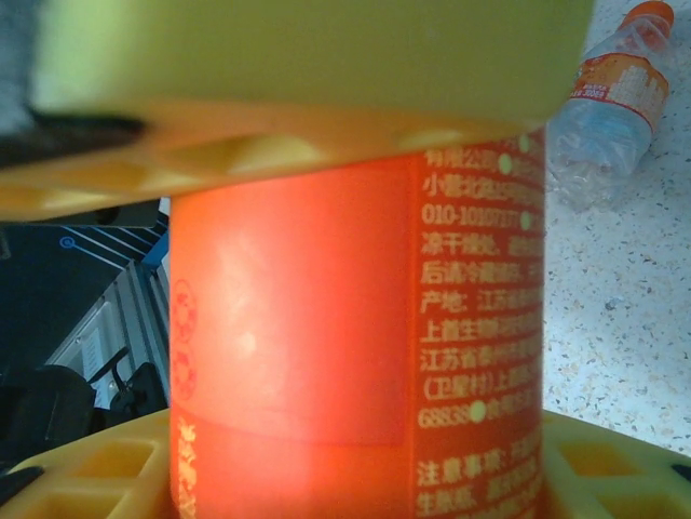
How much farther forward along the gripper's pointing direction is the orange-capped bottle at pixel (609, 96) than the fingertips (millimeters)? 192 millimeters
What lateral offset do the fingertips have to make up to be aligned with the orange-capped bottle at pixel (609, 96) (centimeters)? 14.9 centimeters to the right
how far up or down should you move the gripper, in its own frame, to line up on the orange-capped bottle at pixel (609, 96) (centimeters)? 5.2 centimeters up
